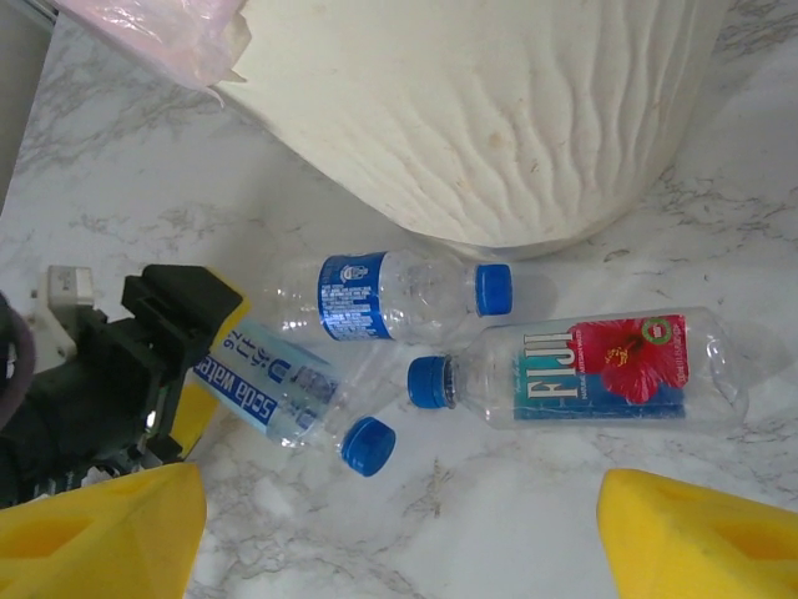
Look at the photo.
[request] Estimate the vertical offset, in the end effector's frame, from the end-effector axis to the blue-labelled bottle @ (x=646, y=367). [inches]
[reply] 1.9 in down
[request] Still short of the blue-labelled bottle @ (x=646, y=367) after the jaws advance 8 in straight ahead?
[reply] No
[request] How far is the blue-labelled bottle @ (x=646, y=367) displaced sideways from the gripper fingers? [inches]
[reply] 4.4 in right
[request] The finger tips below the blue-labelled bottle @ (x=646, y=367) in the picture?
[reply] Yes
